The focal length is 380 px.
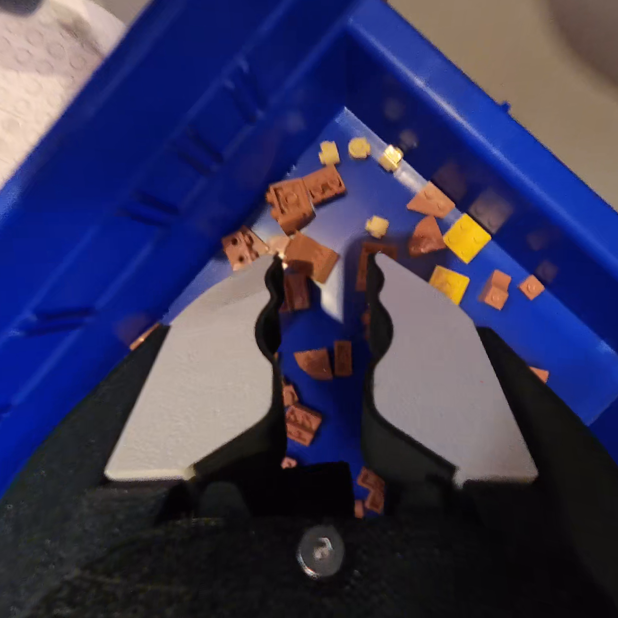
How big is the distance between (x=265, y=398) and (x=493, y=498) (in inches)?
1.66

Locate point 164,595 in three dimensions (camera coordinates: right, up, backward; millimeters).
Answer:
(-17, -33, -47)

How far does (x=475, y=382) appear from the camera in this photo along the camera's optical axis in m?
0.077

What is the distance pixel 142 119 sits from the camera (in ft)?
0.305

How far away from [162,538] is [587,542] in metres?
0.058

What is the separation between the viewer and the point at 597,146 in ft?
0.537

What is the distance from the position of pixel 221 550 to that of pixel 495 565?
3.5 cm

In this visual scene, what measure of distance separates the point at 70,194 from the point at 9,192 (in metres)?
0.012

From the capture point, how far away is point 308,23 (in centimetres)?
11.0

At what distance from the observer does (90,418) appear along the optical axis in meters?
0.073

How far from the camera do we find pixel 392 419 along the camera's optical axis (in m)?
0.071

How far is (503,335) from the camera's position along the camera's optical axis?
0.174m

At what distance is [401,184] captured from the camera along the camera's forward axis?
0.565 feet

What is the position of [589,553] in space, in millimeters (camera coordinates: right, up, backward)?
(39, -34, -52)

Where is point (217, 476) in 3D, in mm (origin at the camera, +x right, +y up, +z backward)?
(-15, -28, -67)

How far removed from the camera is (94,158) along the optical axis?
0.300 ft

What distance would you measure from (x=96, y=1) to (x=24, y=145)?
0.082 metres
